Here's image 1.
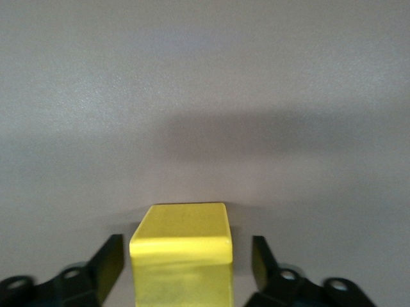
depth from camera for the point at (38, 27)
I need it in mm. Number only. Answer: 150
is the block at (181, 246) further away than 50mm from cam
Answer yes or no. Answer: Yes
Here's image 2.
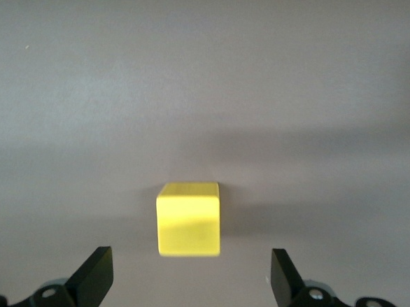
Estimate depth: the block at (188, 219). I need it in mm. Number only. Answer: 213
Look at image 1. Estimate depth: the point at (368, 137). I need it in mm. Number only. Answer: 159
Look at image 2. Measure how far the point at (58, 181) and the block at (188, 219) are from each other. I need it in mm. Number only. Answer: 140
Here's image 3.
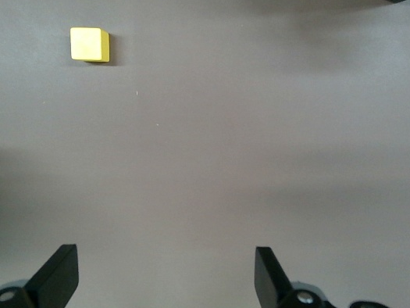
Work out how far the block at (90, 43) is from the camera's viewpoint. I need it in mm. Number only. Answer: 471
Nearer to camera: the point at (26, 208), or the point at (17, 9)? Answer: point at (17, 9)
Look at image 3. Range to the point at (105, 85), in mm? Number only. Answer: 533
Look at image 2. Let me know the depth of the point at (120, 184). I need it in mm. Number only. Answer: 261
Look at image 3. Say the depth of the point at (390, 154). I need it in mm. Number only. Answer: 579
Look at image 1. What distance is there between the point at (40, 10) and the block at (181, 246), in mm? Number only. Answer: 160
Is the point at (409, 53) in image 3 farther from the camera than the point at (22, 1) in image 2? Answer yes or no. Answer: Yes
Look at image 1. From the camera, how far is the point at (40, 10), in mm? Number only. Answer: 148
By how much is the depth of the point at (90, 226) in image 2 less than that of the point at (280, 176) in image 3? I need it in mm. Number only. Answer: 314
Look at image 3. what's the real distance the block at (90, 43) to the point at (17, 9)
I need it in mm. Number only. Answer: 162
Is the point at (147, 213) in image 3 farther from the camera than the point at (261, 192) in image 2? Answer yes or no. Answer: Yes
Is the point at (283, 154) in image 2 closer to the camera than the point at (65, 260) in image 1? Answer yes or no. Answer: No
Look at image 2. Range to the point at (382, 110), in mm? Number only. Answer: 243
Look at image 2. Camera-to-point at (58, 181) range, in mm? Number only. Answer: 263
